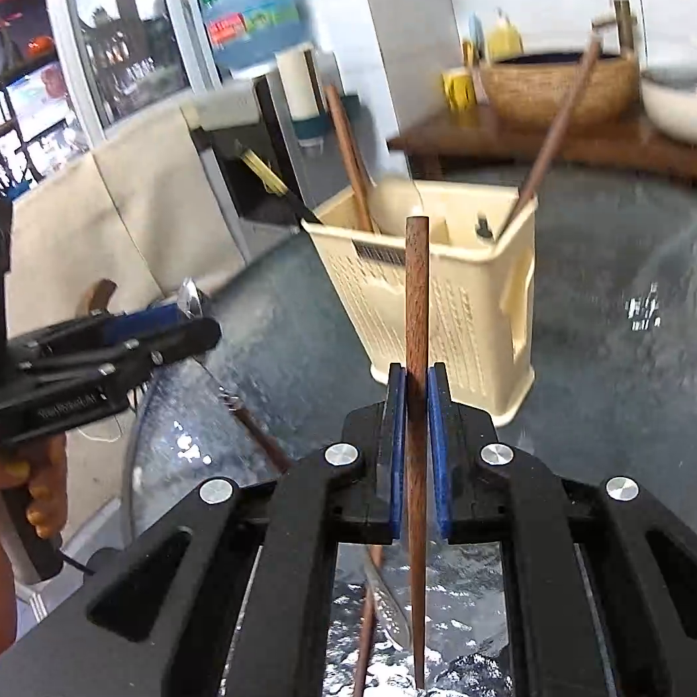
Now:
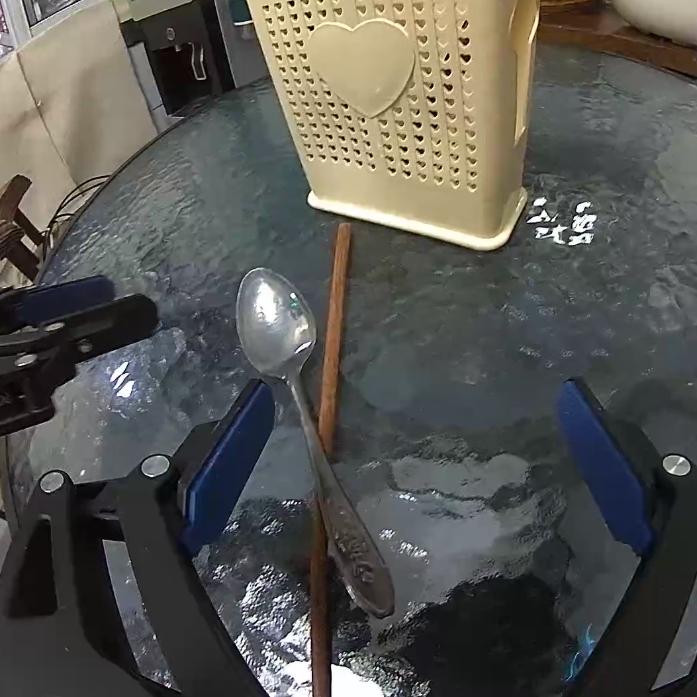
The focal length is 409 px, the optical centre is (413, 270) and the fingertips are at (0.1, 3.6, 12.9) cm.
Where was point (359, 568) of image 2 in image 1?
[391, 624]
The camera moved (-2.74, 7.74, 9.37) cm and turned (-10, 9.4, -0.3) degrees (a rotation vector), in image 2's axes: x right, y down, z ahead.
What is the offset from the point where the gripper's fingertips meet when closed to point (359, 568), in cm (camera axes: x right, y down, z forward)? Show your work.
Match in image 1: (391, 624)
Lens distortion: too large to triangulate
Depth by eye ≈ 11.5 cm
Right of the camera ≈ -1.9 cm
Down from the camera ≈ 10.6 cm
From the fingertips = (right, down, depth) − fingertips = (-1.9, 10.6, 11.5) − (0.1, 3.6, 12.9) = (-2.0, 7.0, -1.4) cm
Between the fingers? no
